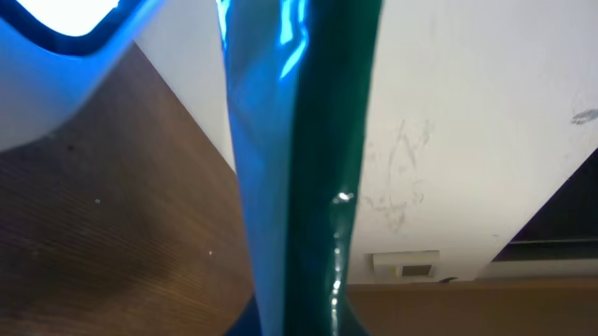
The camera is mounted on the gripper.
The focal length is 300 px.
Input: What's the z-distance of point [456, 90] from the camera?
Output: around 244mm
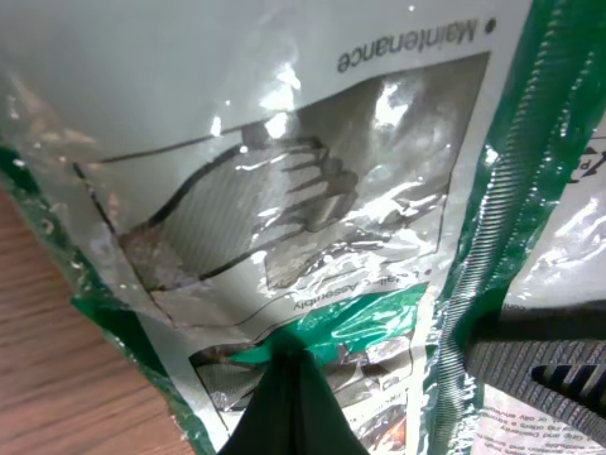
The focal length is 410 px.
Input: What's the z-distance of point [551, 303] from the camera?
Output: around 110mm
